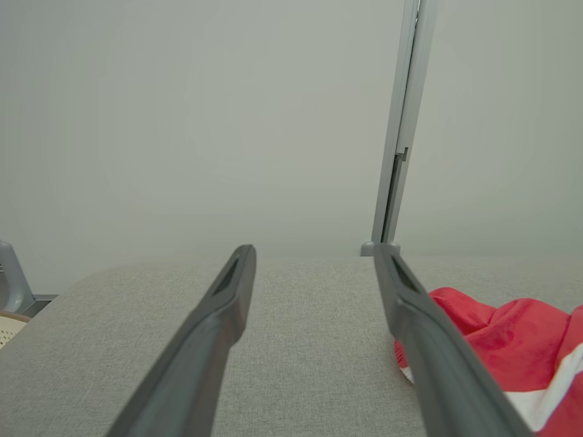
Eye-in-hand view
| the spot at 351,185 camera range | 78.1 centimeters |
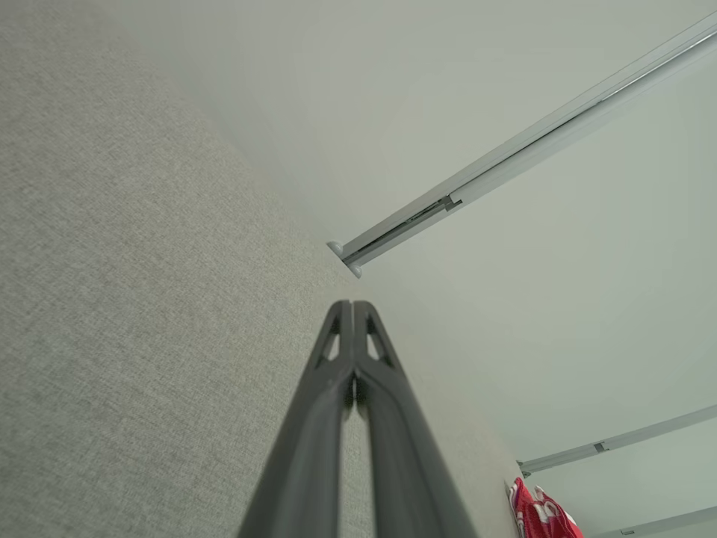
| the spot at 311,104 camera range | 67.5 centimeters |
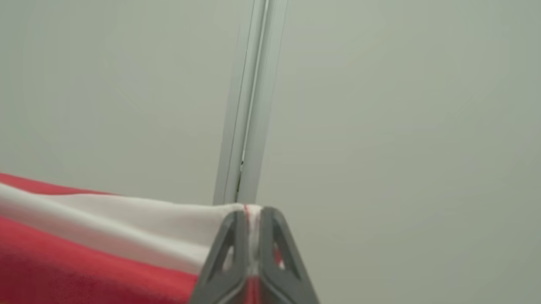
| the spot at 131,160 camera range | 68.6 centimeters |
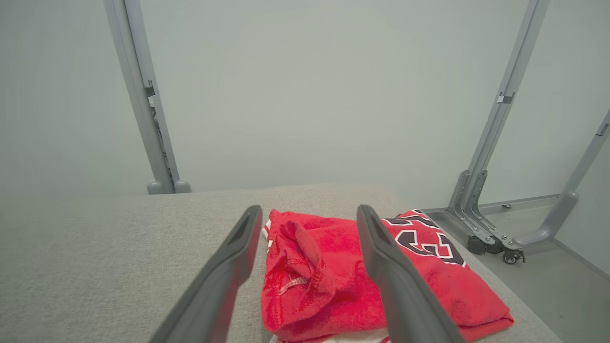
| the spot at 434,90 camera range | 69.7 centimeters |
